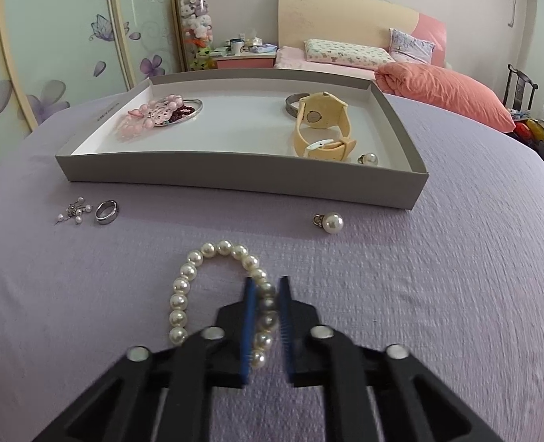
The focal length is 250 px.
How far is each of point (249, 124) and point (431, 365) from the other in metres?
0.250

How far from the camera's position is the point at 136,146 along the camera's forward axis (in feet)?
0.725

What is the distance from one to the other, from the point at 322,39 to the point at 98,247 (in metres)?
2.125

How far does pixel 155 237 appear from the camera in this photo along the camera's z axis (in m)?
0.149

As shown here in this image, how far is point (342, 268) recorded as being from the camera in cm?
13.6

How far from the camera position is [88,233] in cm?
15.1

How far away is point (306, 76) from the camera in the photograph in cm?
28.1

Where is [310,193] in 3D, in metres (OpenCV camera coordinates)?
(0.026, -0.018, 0.164)

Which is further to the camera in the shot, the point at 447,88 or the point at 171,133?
the point at 447,88

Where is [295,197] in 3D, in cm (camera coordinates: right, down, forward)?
(1.6, -1.7, 17.1)

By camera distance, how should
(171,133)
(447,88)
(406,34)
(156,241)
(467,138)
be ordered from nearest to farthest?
(156,241) → (171,133) → (467,138) → (447,88) → (406,34)

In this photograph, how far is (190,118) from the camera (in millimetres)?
252

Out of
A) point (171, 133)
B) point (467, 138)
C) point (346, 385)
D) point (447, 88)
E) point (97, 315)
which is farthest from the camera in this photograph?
point (447, 88)

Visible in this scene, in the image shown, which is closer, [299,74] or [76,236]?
[76,236]

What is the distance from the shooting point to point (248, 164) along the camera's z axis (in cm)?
15.2

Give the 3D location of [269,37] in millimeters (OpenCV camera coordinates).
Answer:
(-9, -1532, 1640)

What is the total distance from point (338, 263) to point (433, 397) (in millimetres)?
98

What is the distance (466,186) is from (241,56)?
1.836 m

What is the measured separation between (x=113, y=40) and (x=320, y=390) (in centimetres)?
171.2

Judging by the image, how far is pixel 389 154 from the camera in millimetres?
204

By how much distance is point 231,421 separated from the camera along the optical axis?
0.274 ft

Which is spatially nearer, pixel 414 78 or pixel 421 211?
pixel 421 211

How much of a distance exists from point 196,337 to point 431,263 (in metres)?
0.145
